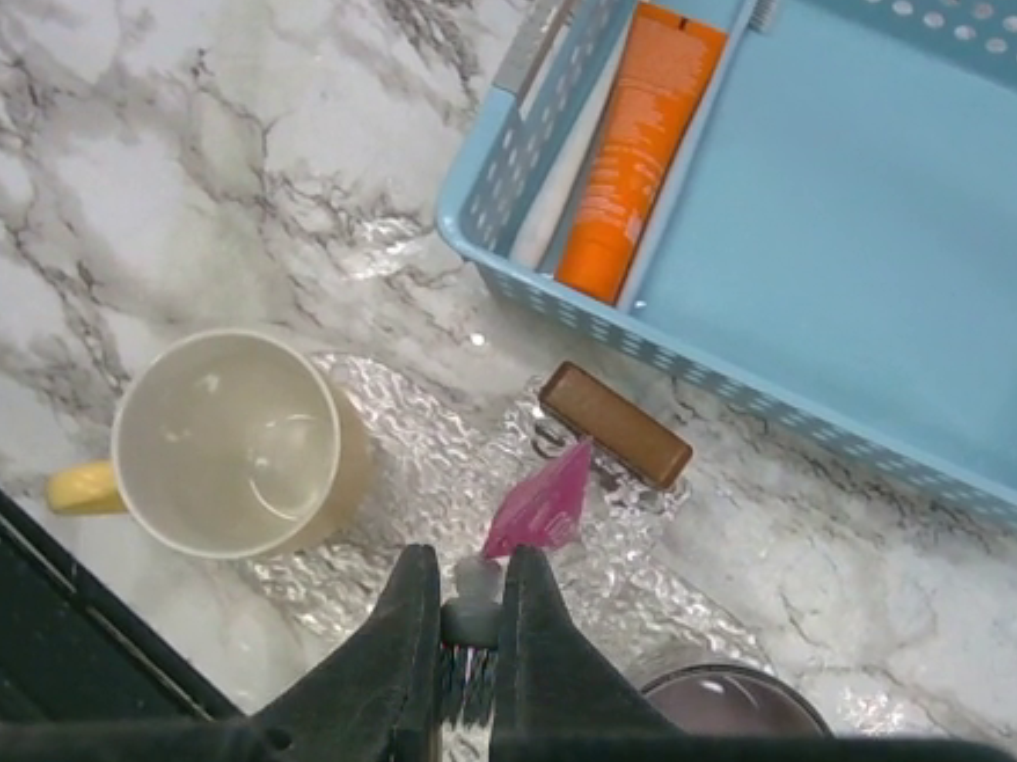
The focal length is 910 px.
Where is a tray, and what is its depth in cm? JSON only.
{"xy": [957, 200], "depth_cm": 41.7}
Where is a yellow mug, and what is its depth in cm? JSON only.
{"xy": [242, 457], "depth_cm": 40.7}
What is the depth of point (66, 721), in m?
0.41
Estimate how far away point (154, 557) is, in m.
0.42
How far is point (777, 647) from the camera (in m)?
0.40
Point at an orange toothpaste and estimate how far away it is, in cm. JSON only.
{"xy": [668, 61], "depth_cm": 41.5}
